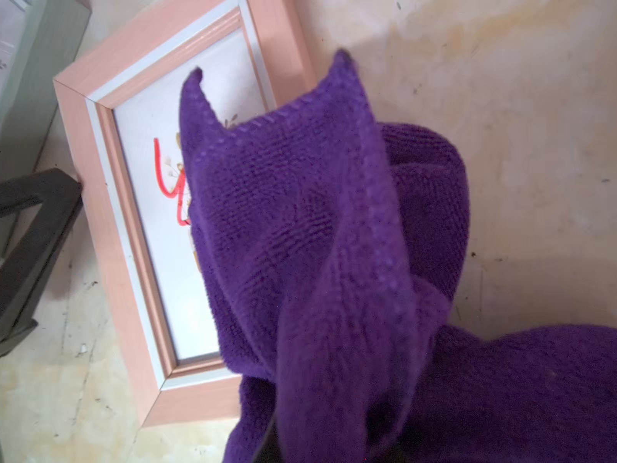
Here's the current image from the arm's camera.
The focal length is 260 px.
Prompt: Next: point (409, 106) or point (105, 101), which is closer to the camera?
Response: From the camera's viewpoint, the closer of point (409, 106) and point (105, 101) is point (409, 106).

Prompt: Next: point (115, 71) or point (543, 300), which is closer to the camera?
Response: From the camera's viewpoint, the closer of point (115, 71) and point (543, 300) is point (543, 300).

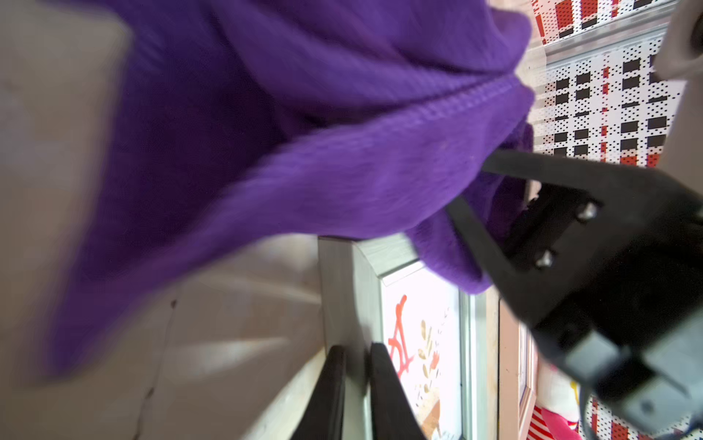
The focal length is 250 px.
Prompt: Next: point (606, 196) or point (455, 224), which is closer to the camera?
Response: From the camera's viewpoint, the closer of point (606, 196) and point (455, 224) is point (606, 196).

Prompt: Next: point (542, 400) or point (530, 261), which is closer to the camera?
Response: From the camera's viewpoint, the closer of point (542, 400) and point (530, 261) is point (530, 261).

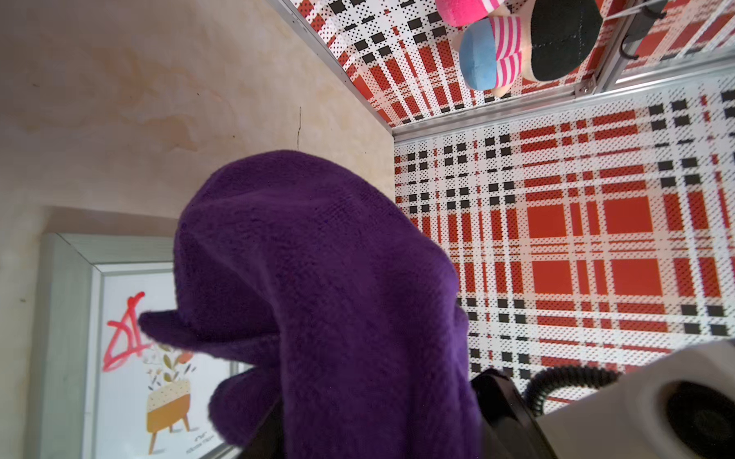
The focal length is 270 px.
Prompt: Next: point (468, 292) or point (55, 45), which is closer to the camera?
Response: From the camera's viewpoint, the closer of point (468, 292) and point (55, 45) is point (55, 45).

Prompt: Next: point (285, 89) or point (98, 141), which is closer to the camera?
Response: From the camera's viewpoint, the closer of point (285, 89) and point (98, 141) is point (98, 141).

